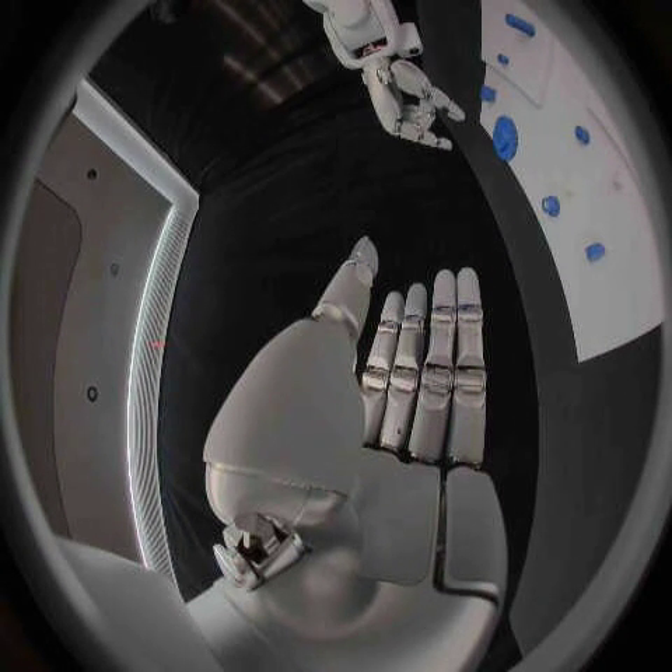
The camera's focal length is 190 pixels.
> Pixel column 241, row 251 to pixel column 210, row 413, how far?
A: 329 centimeters
B: 150 centimeters
C: 31 centimeters
D: 69 centimeters
D
> Pixel column 189, row 380 and pixel column 422, row 216: which of them is farther from the lens?
A: pixel column 189, row 380
B: pixel column 422, row 216
A
> What's the depth of pixel column 241, row 251 in this frame?
A: 90 centimeters
B: 38 centimeters
C: 58 centimeters
D: 24 centimeters
A
